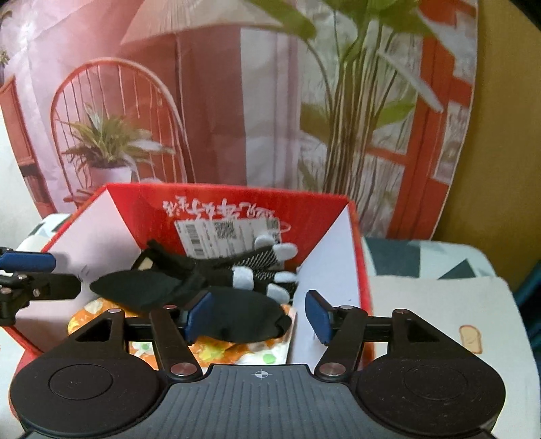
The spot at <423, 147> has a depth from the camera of 34.9 cm.
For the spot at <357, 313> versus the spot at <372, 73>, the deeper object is the spot at <372, 73>.
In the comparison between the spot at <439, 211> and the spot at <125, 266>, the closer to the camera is the spot at <125, 266>.
